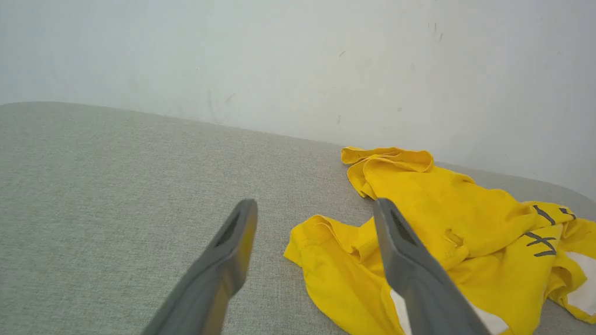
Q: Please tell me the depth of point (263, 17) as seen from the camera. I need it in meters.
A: about 0.509 meters
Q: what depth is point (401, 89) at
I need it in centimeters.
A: about 57.3 centimeters
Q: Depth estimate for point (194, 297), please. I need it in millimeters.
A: about 69 millimeters
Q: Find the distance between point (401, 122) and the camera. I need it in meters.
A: about 0.609 meters
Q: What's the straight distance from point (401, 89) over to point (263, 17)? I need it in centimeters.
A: about 29.4 centimeters
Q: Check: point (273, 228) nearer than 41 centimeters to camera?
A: yes
